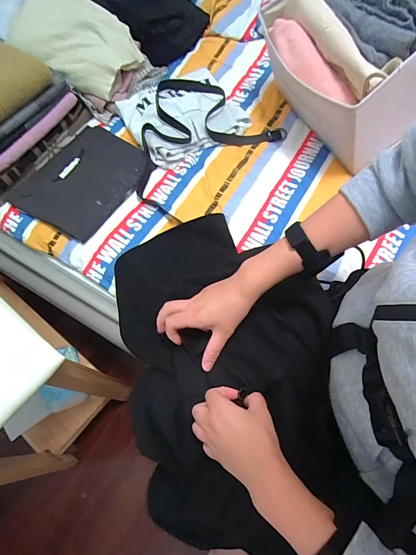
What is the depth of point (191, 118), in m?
0.75
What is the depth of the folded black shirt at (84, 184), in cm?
72.5
